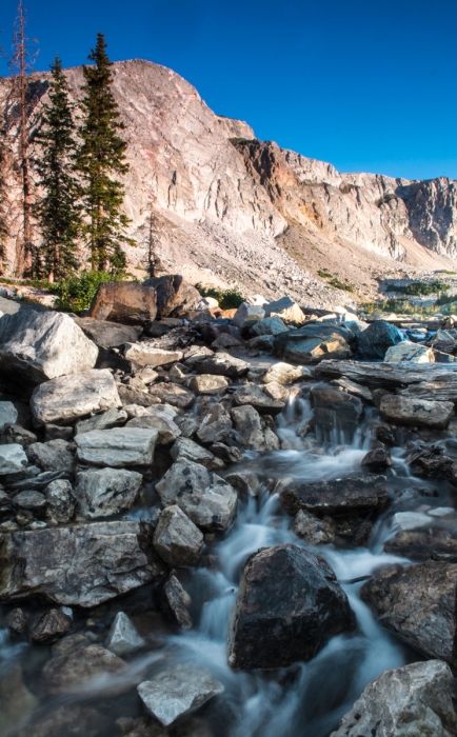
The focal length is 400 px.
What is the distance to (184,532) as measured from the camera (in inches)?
160

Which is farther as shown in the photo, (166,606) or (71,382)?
(71,382)

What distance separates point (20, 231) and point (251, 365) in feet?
65.5

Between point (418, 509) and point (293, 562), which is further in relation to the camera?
point (418, 509)

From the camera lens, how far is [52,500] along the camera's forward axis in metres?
4.32

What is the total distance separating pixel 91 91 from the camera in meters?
21.6

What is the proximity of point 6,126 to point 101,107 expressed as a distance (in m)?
8.11

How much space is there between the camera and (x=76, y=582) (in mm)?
3613

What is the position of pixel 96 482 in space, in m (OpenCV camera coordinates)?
(-1.49, 1.29, 4.56)

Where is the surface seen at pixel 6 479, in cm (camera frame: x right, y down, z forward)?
(-256, 128, 466)

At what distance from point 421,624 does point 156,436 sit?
3.62m

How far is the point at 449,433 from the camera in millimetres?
6082

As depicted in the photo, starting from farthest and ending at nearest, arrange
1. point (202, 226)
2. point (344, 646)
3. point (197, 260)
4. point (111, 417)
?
1. point (202, 226)
2. point (197, 260)
3. point (111, 417)
4. point (344, 646)

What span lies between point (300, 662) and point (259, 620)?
1.57ft

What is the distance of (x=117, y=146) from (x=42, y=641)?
23317 mm

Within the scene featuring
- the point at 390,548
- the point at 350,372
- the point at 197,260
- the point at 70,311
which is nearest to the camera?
the point at 390,548

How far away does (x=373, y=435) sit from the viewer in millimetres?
6281

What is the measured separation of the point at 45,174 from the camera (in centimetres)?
2403

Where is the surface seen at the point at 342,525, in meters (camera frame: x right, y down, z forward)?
(1.26, 1.74, 4.47)

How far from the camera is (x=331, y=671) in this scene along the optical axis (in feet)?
10.3

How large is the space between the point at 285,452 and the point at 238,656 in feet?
10.9

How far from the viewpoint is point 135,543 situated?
12.8ft
